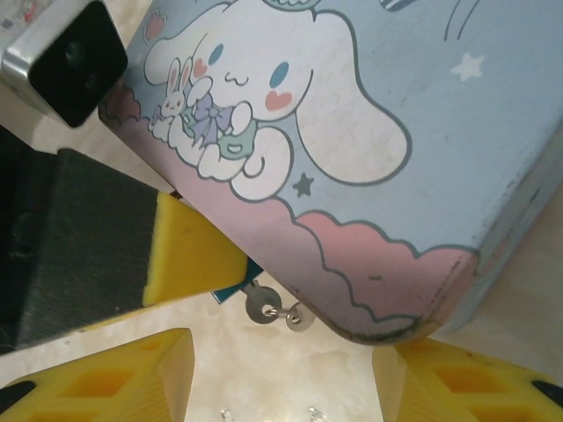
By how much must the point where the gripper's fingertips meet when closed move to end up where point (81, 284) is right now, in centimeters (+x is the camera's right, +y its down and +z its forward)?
(-5.8, -1.5, 0.5)

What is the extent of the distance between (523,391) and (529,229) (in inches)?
3.10

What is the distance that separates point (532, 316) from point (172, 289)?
0.385 ft

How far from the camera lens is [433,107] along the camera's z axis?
70 millimetres

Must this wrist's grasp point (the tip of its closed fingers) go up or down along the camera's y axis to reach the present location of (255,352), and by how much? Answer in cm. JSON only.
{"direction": "down", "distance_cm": 3.4}

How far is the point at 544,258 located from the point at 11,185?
173mm

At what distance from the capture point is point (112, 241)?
0.102 m

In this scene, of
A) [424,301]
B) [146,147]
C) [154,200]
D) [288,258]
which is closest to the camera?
[424,301]

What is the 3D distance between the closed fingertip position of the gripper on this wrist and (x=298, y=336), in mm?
71

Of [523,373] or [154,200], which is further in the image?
[154,200]

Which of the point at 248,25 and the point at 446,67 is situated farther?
the point at 248,25

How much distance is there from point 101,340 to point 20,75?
0.197 metres

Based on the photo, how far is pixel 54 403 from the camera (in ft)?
0.193

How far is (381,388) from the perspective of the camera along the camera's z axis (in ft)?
0.288

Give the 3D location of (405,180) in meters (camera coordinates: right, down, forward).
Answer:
(0.025, -0.007, 0.070)

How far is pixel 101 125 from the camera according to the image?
1.112ft

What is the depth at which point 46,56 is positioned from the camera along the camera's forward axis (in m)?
0.118

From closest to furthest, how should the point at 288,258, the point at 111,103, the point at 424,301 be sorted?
the point at 424,301 → the point at 288,258 → the point at 111,103

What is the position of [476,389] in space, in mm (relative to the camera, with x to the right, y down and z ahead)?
(39, 35, 68)

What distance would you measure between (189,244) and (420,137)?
0.075 metres

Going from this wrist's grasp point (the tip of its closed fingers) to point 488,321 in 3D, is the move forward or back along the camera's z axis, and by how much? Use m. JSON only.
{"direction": "forward", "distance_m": 0.027}

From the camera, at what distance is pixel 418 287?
6.5cm

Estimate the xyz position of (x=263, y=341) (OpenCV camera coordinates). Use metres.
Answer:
(-0.009, 0.063, 0.171)

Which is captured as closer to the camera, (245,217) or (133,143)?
(245,217)

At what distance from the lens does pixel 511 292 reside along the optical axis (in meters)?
0.119

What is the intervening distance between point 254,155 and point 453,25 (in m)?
0.055

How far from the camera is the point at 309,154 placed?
8.6cm
